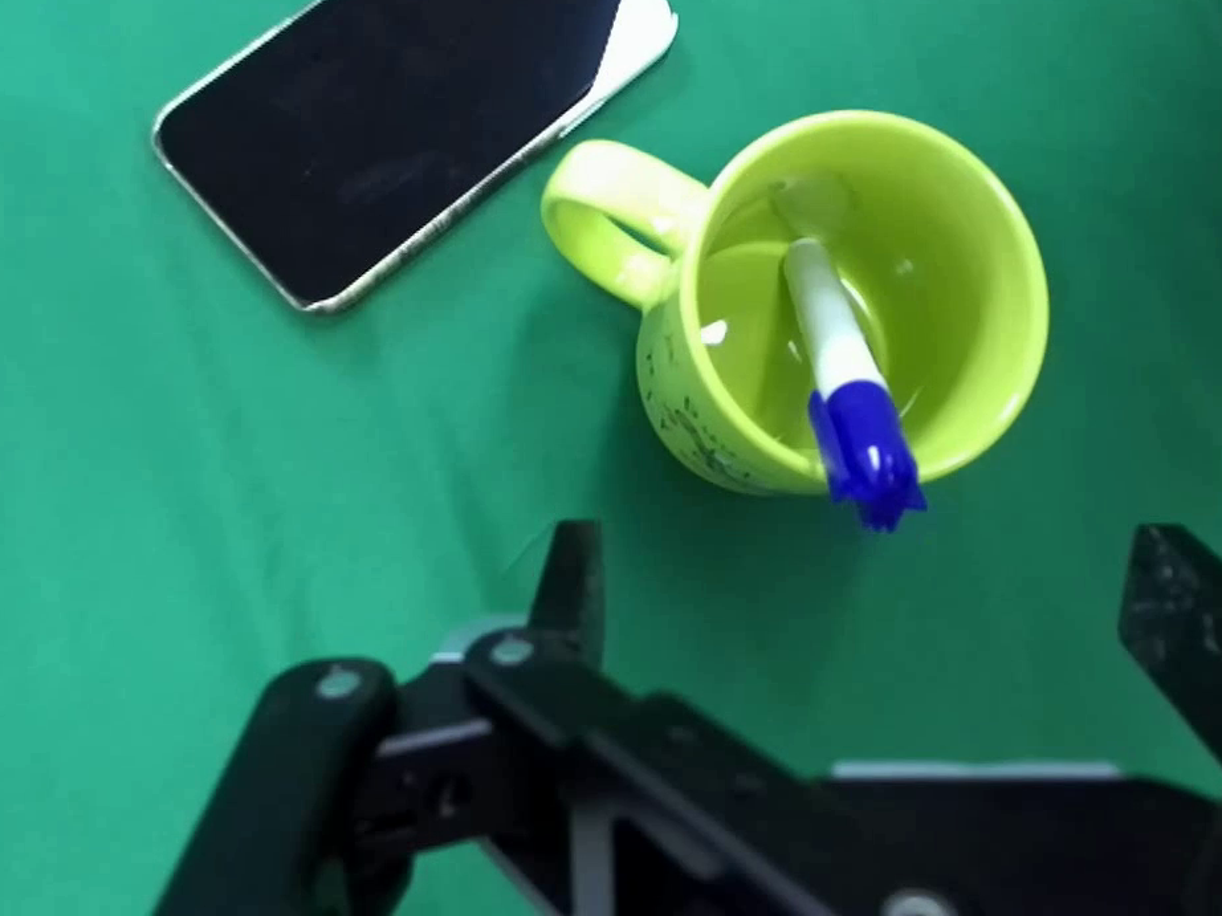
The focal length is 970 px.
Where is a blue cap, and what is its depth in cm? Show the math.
Location: (856, 420)
Edge pixels: (825, 468), (906, 446)
Span in the image = sqrt((906 - 825)^2 + (468 - 446)^2) = 84 px
Physical span: about 1.7 cm
Distance = focal length * physical span / span in the image = 970 * 1.7 / 84 = 19.6 cm
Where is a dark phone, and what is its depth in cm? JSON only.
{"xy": [355, 125], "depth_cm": 28.5}
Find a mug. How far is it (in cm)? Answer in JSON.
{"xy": [927, 237], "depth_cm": 25.4}
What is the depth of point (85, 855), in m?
0.264
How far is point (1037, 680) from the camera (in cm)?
31.5
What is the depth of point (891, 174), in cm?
23.7
